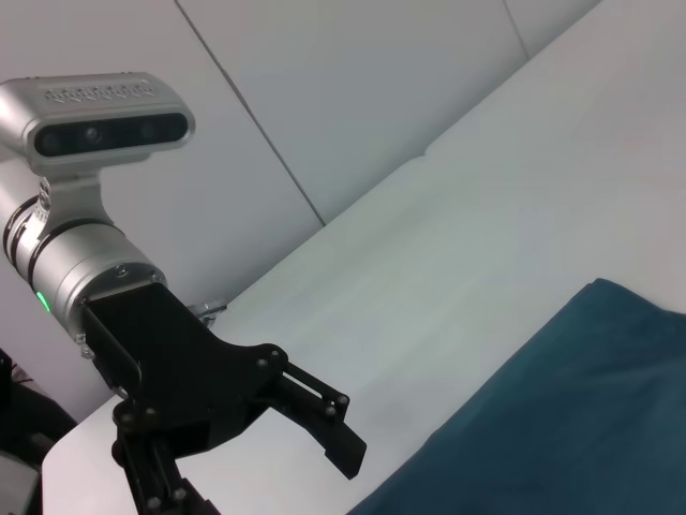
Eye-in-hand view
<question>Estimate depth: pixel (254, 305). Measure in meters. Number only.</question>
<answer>0.767</answer>
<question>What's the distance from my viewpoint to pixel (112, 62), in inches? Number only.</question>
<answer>28.3</answer>
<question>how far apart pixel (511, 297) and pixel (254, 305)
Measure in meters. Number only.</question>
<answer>0.354</answer>
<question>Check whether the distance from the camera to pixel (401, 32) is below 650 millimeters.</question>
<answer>no</answer>
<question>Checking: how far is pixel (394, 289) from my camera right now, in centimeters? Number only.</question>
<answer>61.6</answer>
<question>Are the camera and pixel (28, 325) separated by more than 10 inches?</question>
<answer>yes</answer>
